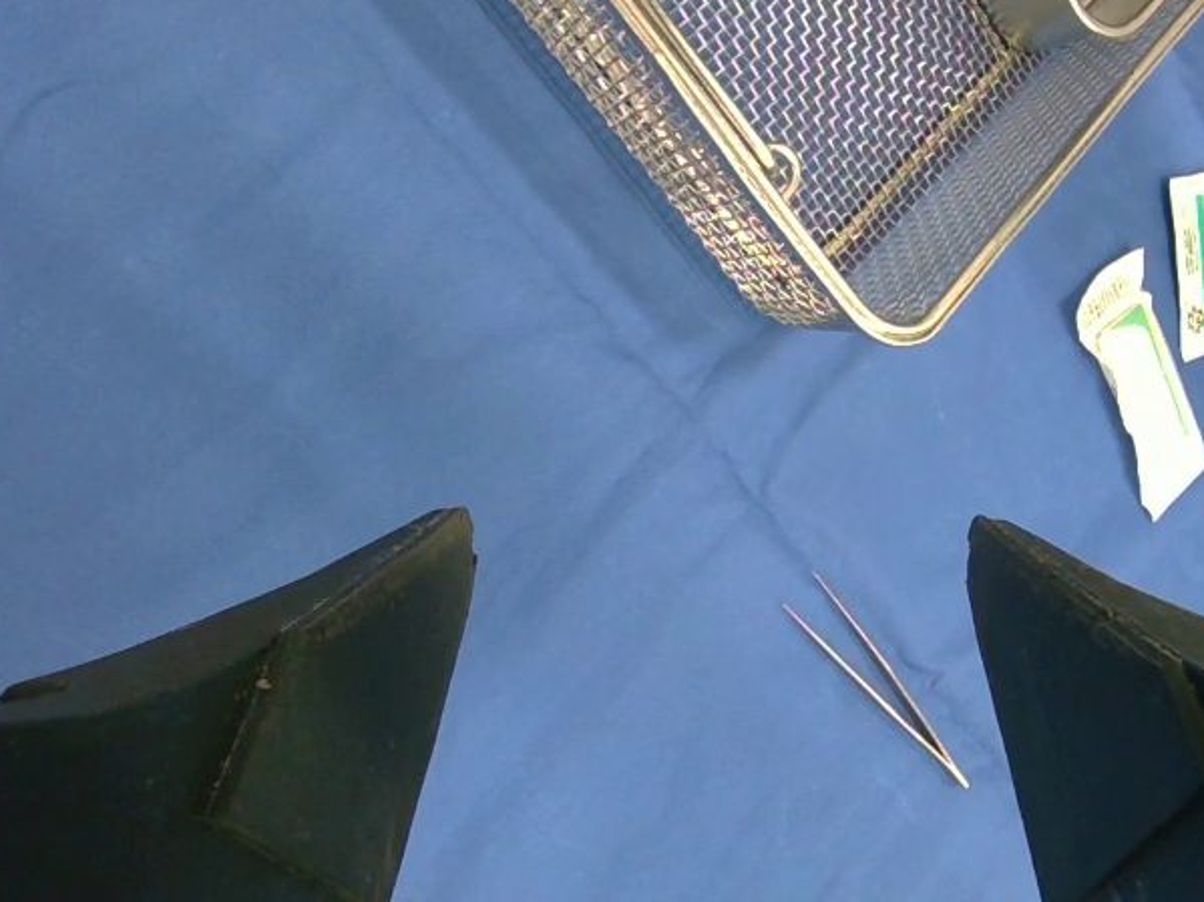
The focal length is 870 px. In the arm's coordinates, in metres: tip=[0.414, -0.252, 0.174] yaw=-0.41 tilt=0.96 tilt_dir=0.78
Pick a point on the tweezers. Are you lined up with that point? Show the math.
Tweezers: at (917, 730)
Where the gripper would land if lowered straight down: (503, 475)
Gap right in the picture ~ 0.178 m
Gap up in the picture ~ -0.116 m
Picture right, in the arm's axes = (cos(yaw), sin(yaw)) = (cos(-0.41), sin(-0.41)) = (0.917, -0.399)
Picture up, in the arm's axes = (-sin(yaw), cos(yaw)) = (0.399, 0.917)
Move = gap right * picture right + gap up * picture up = 0.178 * (0.917, -0.399) + (-0.116) * (0.399, 0.917) = (0.117, -0.177) m
New position = tip + move = (0.414, -0.252) + (0.117, -0.177) = (0.531, -0.429) m
Distance to move = sqrt(0.117**2 + (-0.177)**2) = 0.212 m
Lined up (within 0.02 m)? 0.212 >= 0.02, so no
